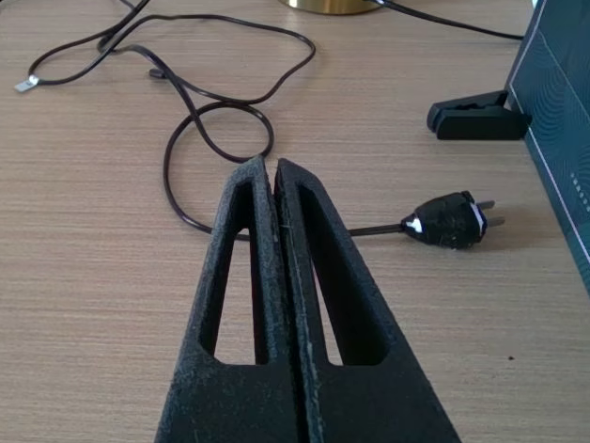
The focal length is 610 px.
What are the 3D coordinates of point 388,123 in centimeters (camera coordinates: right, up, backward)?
(6.1, 6.5, -41.0)

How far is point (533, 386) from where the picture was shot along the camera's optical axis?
0.295 meters

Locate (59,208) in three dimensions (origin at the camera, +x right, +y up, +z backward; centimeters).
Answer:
(-13.9, 0.8, -34.3)

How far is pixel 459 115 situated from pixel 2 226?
0.286m

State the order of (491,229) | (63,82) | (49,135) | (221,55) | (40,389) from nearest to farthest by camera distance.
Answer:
(40,389) < (491,229) < (49,135) < (63,82) < (221,55)

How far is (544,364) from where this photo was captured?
11.93 inches

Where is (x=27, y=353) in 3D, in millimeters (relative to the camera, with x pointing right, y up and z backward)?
(-130, -64, -281)

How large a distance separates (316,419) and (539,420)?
0.797 ft

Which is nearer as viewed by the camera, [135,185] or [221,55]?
[135,185]

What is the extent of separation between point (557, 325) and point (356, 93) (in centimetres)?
20.0

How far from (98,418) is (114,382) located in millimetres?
18

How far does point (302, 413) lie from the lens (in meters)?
0.077

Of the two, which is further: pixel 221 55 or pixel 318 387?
pixel 221 55

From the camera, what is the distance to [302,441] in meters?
0.074

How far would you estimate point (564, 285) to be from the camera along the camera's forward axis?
33.5cm

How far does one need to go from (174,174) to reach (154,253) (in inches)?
2.44

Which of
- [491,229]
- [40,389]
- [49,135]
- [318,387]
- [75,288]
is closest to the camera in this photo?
[318,387]

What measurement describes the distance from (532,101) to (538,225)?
8.3 cm

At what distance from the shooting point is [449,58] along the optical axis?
46.1 cm

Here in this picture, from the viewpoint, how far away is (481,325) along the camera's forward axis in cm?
31.4

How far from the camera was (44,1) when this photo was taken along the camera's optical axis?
49.7 centimetres

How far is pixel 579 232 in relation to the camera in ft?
1.125
